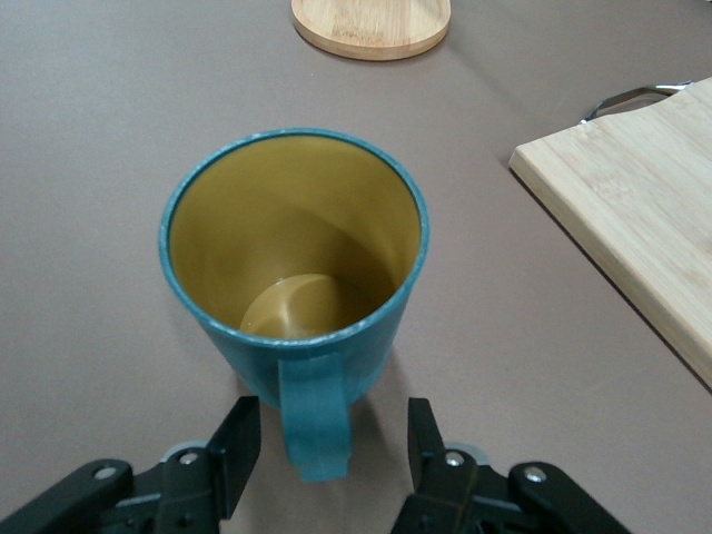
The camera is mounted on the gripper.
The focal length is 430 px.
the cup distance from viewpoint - 202 mm
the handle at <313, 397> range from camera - 116 mm
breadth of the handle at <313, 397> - 17 mm
